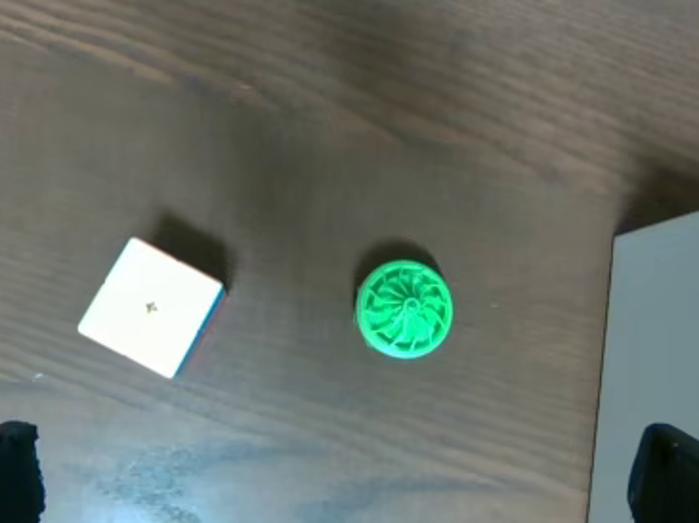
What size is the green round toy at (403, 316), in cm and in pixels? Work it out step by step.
Real span ~ 5.1 cm
Edges: (403, 260), (403, 357)
Apparent span = 357 - 260 = 97 px
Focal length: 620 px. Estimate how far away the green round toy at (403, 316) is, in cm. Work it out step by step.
Depth = focal length * real span / apparent span = 620 * 5.1 / 97 = 32.6 cm
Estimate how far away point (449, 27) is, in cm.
39.0
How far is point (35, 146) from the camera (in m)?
0.346
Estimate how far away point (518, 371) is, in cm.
35.7
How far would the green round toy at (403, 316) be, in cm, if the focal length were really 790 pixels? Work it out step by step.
Depth = focal length * real span / apparent span = 790 * 5.1 / 97 = 41.5 cm
